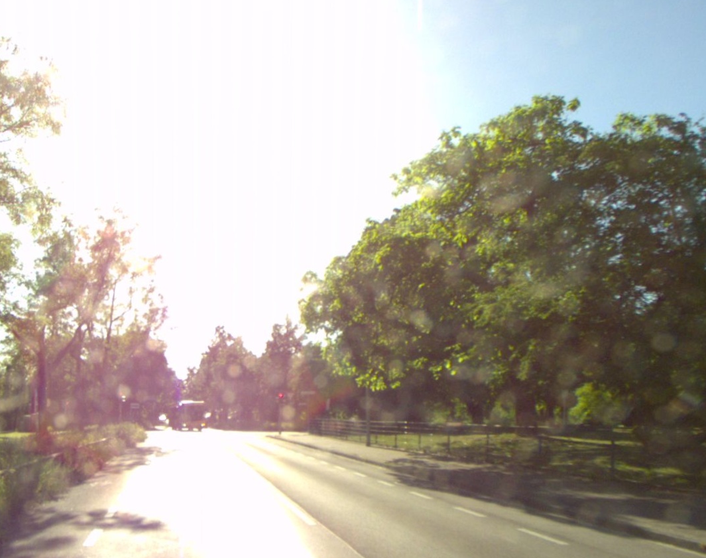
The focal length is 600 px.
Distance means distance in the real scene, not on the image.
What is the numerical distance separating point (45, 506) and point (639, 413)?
41.0 feet

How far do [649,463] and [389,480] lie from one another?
219 inches

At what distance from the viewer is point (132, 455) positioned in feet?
71.3

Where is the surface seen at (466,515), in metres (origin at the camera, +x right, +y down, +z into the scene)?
(1.86, 3.98, 10.52)

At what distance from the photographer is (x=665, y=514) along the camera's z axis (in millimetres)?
10727

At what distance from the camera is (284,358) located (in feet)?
257

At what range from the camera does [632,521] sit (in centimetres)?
1015

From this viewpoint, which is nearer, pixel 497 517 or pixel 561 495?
pixel 497 517

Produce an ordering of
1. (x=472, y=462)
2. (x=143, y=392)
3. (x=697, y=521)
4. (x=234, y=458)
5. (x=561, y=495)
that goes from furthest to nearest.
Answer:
1. (x=143, y=392)
2. (x=234, y=458)
3. (x=472, y=462)
4. (x=561, y=495)
5. (x=697, y=521)

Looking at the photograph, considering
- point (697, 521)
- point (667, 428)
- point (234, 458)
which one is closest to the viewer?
point (697, 521)

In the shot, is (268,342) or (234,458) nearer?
(234,458)

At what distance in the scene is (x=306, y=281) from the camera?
26653mm

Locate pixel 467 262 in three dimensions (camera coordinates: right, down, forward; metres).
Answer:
(3.01, -0.33, 19.76)

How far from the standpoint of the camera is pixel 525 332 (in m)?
15.3

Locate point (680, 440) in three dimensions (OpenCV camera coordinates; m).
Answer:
(7.03, 3.80, 15.68)

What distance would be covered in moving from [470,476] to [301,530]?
9004mm

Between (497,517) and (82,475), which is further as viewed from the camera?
(82,475)

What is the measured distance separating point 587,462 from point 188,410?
187 ft

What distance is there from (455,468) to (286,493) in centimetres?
764

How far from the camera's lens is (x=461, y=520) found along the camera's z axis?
9.88 meters

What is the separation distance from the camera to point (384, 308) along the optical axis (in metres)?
24.1

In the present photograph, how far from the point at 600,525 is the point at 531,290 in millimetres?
5778

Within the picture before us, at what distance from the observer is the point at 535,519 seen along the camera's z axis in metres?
10.7
